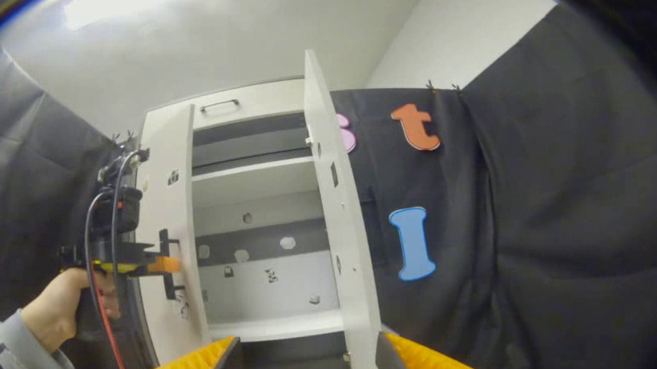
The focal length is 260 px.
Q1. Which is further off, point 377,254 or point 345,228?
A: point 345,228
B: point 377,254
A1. B

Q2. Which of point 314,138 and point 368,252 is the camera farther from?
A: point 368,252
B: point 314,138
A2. B

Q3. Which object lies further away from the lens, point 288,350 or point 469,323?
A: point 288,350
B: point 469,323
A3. B

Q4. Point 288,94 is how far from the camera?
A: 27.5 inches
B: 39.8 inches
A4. A

